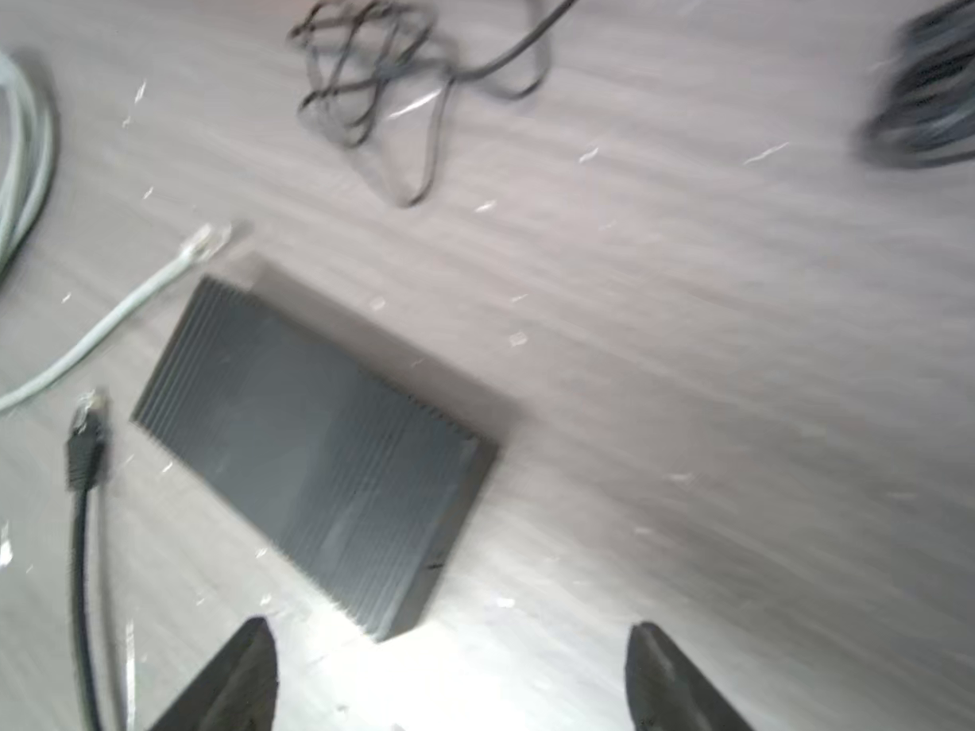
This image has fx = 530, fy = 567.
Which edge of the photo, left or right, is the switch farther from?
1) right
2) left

1

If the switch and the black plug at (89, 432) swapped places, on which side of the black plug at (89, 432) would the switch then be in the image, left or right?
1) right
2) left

2

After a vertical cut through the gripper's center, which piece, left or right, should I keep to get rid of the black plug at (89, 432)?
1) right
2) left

1

